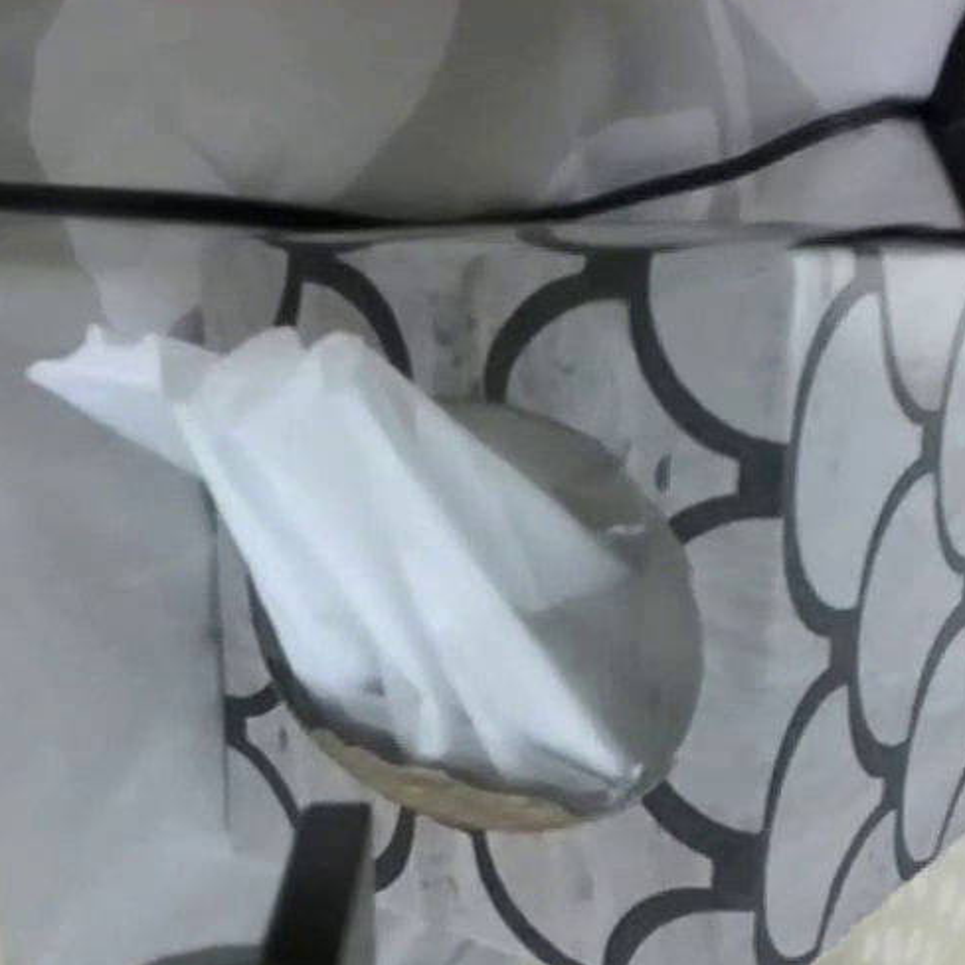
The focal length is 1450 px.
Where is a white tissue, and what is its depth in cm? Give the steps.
Pixel: (404, 542)
Edges: (121, 342), (642, 770)
Apparent size = √((642 - 121)² + (770 - 342)²) = 674 px
Actual size ≈ 9.4 cm
Distance = focal length · actual size / apparent size = 1450 · 9.4 / 674 = 20.2 cm
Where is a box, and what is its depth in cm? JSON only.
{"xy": [817, 378], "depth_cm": 19.4}
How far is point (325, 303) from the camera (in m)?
0.226
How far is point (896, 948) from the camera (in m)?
0.489
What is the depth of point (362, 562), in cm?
20.2
